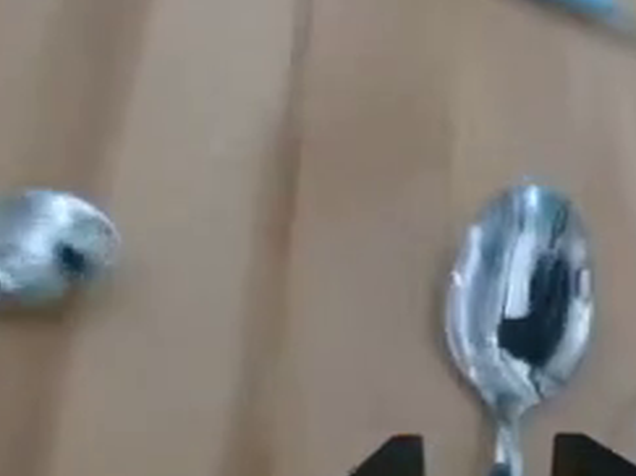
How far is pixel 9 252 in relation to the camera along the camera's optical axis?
19.5 centimetres

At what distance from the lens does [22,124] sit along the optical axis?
0.225 metres

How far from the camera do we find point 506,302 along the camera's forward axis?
217 millimetres

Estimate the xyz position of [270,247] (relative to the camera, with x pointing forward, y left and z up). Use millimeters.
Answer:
(225, 12, -3)

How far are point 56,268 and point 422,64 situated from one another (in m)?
0.139

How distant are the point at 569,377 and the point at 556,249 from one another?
1.39 inches

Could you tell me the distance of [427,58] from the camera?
28.0 centimetres

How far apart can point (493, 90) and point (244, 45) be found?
0.083 meters

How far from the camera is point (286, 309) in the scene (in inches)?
8.50

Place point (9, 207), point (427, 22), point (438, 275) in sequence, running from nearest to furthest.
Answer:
point (9, 207) → point (438, 275) → point (427, 22)

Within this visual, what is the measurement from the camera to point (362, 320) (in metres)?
0.221

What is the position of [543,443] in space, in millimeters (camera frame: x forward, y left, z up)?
(215, -60, -54)

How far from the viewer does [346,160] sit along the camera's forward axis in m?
0.247

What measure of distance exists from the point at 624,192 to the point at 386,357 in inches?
4.38

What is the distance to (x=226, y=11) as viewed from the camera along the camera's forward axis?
266 millimetres

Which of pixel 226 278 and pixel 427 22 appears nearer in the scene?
pixel 226 278

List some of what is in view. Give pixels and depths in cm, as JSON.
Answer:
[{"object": "orange-handled spoon", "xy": [506, 411], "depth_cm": 21.2}]

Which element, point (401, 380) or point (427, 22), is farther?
point (427, 22)
